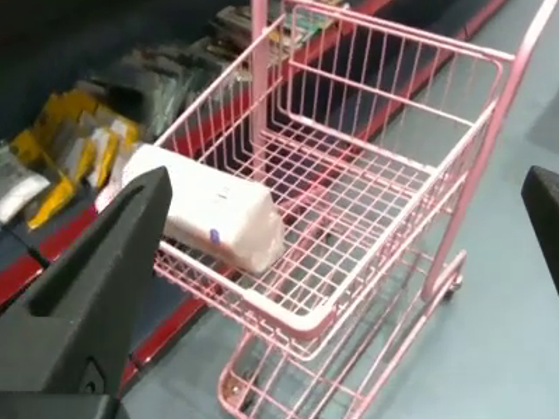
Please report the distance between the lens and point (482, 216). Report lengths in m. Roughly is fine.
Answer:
Roughly 1.35 meters
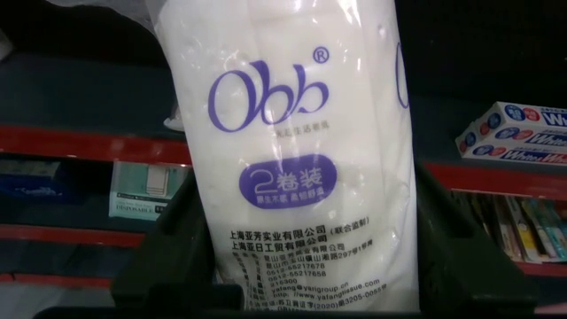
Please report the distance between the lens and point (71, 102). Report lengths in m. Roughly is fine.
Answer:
Roughly 0.41 meters
